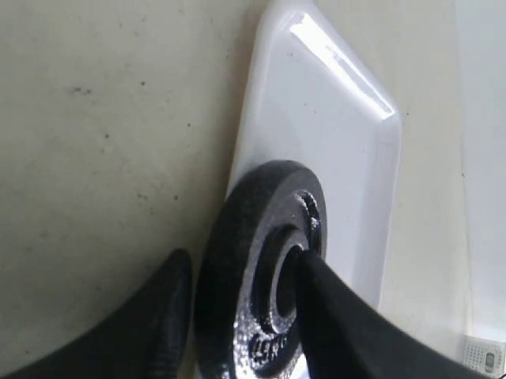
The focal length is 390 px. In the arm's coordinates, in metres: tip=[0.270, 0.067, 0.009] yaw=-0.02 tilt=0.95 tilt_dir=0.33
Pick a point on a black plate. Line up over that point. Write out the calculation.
Black plate: pixel (253, 308)
Where the gripper would land: (243, 274)
Error right in the picture: about 0.009 m
Error up in the picture: about -0.014 m
Picture right, in the arm's axes = (cos(yaw), sin(yaw)) = (cos(-0.02), sin(-0.02)) = (1.000, -0.020)
Picture up, in the arm's axes = (-sin(yaw), cos(yaw)) = (0.020, 1.000)
Move = error right * picture right + error up * picture up = 0.009 * (1.000, -0.020) + (-0.014) * (0.020, 1.000) = (0.009, -0.014) m
Goal = tip + move = (0.270, 0.067) + (0.009, -0.014) = (0.279, 0.053) m
Distance to move = sqrt(0.009^2 + (-0.014)^2) = 0.017 m
Lined up to begin with (within 0.02 m)? 0.017 < 0.02, so yes
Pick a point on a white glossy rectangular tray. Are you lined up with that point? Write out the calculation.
White glossy rectangular tray: pixel (332, 133)
Where the gripper would land: (243, 274)
Error right in the picture: about 0.118 m
Error up in the picture: about 0.047 m
Picture right, in the arm's axes = (cos(yaw), sin(yaw)) = (cos(-0.02), sin(-0.02)) = (1.000, -0.020)
Picture up, in the arm's axes = (-sin(yaw), cos(yaw)) = (0.020, 1.000)
Move = error right * picture right + error up * picture up = 0.118 * (1.000, -0.020) + 0.047 * (0.020, 1.000) = (0.119, 0.045) m
Goal = tip + move = (0.270, 0.067) + (0.119, 0.045) = (0.389, 0.112) m
Distance to move = sqrt(0.119^2 + 0.045^2) = 0.127 m
Lined up (within 0.02 m)? 0.127 >= 0.02, so no
